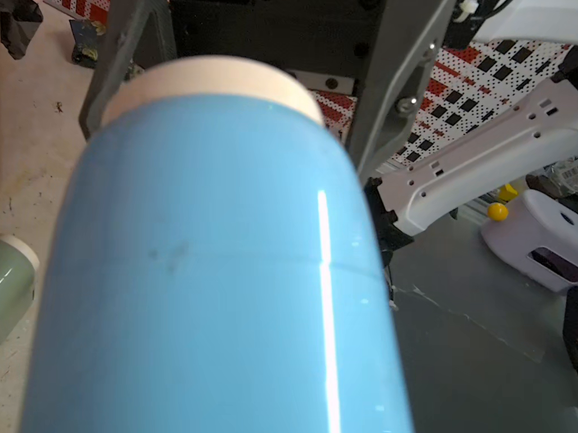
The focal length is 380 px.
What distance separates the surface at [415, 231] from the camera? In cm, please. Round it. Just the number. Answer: 49
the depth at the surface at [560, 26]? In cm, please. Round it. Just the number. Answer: 29
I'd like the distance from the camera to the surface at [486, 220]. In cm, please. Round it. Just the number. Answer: 90
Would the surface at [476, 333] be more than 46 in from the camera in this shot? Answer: no
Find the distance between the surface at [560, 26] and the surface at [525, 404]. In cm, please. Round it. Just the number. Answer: 55
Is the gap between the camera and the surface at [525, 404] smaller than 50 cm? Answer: no
